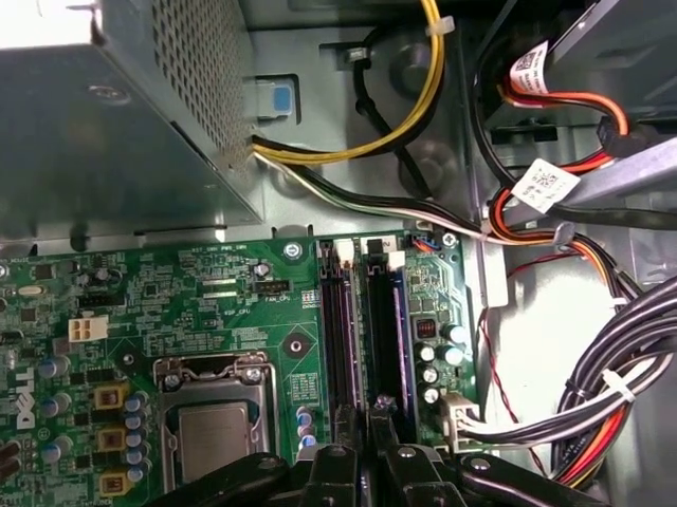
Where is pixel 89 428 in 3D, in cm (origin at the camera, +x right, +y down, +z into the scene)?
(-11.0, 7.5, 18.4)

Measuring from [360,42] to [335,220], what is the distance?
0.093m

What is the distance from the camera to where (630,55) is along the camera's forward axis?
0.142 m

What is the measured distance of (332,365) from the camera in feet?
0.611

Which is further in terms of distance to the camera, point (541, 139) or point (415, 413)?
point (541, 139)

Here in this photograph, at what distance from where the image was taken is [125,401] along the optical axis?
7.01 inches

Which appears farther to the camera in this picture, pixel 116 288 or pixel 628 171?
pixel 116 288

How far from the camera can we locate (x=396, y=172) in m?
0.208

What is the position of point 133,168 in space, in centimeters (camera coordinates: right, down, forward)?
(-5.1, -2.3, 10.4)

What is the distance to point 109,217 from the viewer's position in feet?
0.524

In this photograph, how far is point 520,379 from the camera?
0.206 m

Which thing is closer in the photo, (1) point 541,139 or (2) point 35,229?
(2) point 35,229

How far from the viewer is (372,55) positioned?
8.40 inches

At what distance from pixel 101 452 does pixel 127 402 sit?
0.094 feet

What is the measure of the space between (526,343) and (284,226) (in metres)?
0.134

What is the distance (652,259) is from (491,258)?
2.54 inches

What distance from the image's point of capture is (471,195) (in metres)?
0.207

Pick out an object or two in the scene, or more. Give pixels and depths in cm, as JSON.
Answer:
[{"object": "metal power supply box", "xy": [116, 116], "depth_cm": 7.4}, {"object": "green motherboard", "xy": [190, 286], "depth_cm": 19.1}]
